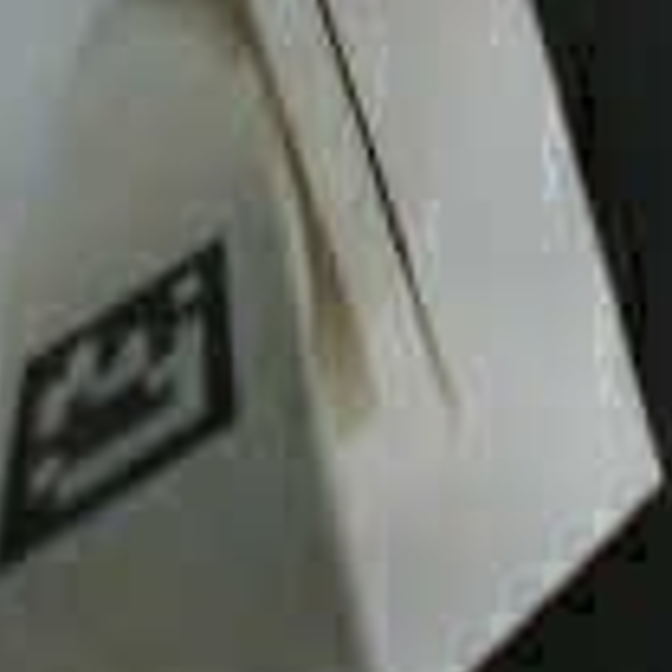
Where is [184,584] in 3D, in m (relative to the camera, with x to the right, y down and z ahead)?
(-0.011, 0.010, 0.072)

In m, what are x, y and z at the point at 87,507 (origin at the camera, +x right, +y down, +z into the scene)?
(-0.020, 0.008, 0.081)

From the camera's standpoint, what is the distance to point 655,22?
15.5 centimetres

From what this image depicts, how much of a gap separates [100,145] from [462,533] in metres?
0.06

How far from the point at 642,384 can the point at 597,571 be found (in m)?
0.02

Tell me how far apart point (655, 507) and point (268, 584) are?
0.12 metres

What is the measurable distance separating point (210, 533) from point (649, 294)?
110 mm

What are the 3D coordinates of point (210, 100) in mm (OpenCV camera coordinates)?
(-15, -16, 120)

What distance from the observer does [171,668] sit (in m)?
0.07

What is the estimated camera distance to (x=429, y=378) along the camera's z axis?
131 millimetres

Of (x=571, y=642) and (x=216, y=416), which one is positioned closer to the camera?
(x=216, y=416)

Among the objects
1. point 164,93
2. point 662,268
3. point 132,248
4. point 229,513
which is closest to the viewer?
point 229,513

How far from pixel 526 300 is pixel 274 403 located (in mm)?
58

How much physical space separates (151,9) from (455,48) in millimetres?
42

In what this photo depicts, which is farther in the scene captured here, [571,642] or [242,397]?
[571,642]

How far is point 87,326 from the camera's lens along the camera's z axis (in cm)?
9.8

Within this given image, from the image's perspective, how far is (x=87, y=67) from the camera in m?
0.14

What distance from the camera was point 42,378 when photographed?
0.10m

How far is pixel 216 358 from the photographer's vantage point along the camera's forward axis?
8.7 cm

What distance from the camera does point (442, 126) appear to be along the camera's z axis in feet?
0.40

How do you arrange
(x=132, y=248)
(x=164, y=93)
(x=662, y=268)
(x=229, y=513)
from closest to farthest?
(x=229, y=513)
(x=132, y=248)
(x=164, y=93)
(x=662, y=268)

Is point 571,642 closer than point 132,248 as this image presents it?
No

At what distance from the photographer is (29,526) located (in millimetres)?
83
